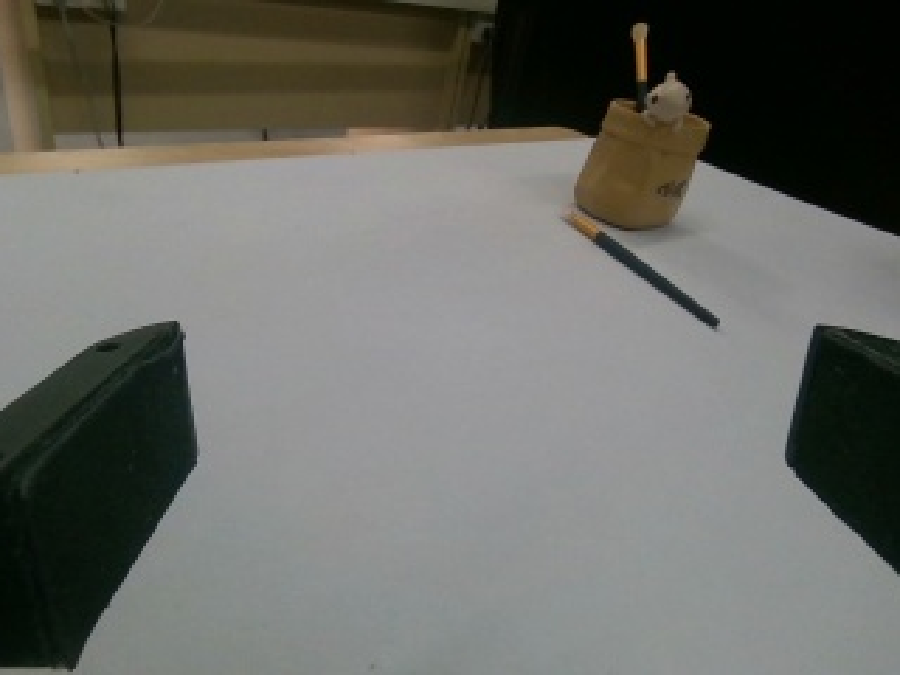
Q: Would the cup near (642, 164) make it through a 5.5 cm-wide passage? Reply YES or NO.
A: NO
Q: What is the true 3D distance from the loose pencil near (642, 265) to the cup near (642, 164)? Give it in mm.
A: 88 mm
